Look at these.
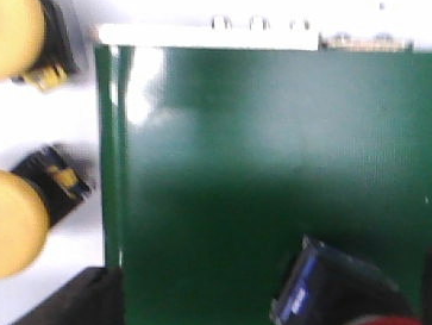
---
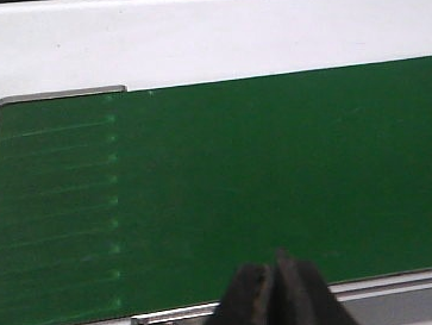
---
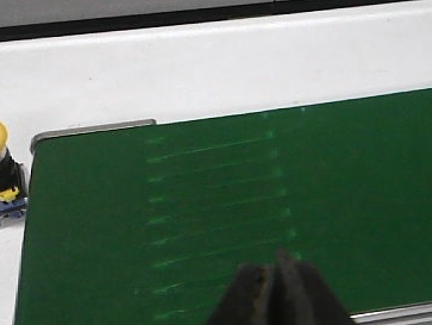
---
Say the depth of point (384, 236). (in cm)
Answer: Point (384, 236) sits about 31.7 centimetres away.
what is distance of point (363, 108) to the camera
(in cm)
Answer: The camera is 37.7 centimetres from point (363, 108).
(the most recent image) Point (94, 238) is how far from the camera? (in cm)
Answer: Its depth is about 33.5 centimetres.
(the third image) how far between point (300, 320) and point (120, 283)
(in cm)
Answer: 23.6 centimetres or so.
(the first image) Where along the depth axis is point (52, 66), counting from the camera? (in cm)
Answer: Maybe 24.3 centimetres.
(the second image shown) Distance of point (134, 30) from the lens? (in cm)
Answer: I'd estimate 51.2 centimetres.
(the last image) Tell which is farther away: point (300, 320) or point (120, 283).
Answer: point (120, 283)
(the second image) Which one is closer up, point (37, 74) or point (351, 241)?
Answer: I'd say point (351, 241).
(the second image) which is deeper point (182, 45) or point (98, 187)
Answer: Point (182, 45), it's more distant.
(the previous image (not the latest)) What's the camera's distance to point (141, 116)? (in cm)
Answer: 35.9 centimetres, roughly.
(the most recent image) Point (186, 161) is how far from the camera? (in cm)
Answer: 36.3 centimetres or so.
